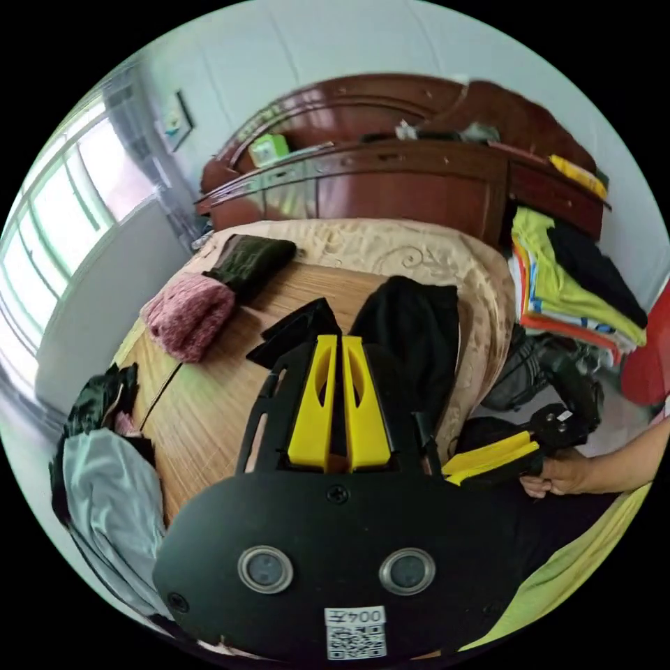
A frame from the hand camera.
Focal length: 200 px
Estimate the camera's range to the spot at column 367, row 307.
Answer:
I'd estimate 49.5 cm.
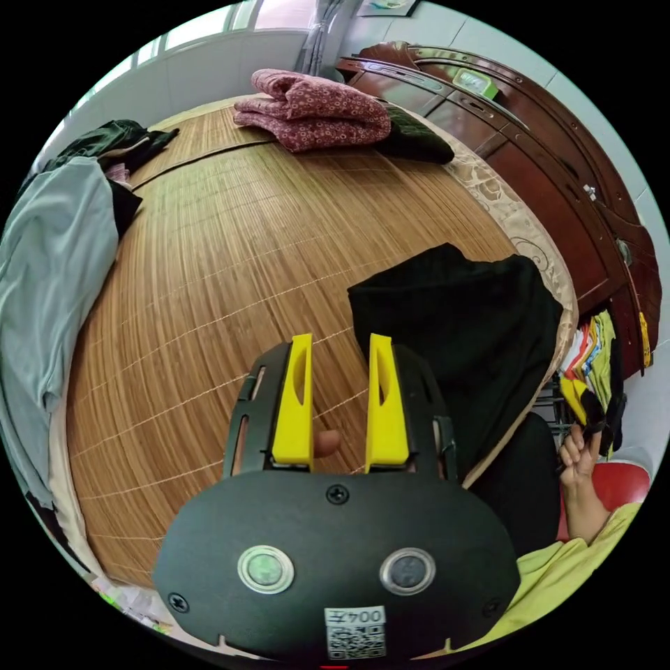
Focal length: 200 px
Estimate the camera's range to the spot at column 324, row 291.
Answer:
I'd estimate 25.3 cm.
